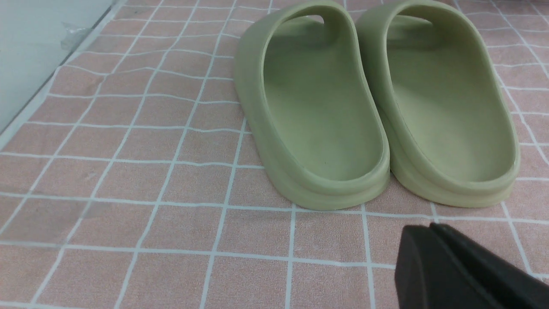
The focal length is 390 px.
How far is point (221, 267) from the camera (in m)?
0.241
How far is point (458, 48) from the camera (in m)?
0.336
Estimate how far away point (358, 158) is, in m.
0.275
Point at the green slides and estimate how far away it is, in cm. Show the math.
Position in the image: (326, 107)
Edges: (249, 126), (370, 92)
Apparent size = √((370 − 249)² + (126 − 92)²) = 126 px
Actual size ≈ 9.7 cm
Depth = focal length × actual size ÷ apparent size = 390 × 9.7 ÷ 126 = 30.0 cm
